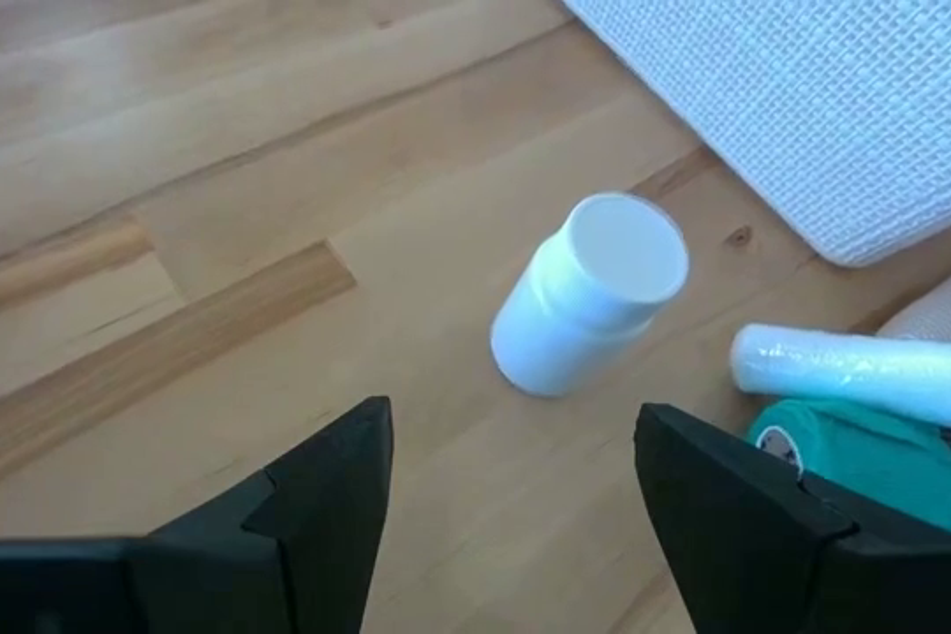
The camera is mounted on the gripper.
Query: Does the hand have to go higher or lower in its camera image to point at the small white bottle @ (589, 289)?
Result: up
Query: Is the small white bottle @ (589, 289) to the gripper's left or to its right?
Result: right
